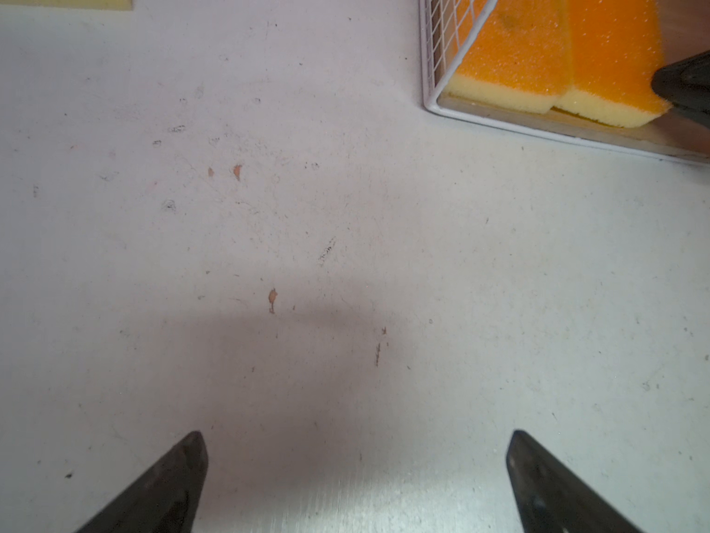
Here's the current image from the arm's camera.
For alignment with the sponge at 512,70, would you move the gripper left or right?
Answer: right
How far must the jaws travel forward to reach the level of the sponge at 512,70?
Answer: about 13.5 centimeters
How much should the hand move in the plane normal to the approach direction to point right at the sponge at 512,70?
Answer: right by 8.8 centimeters and up by 10.4 centimeters
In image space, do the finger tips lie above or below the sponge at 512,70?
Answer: below
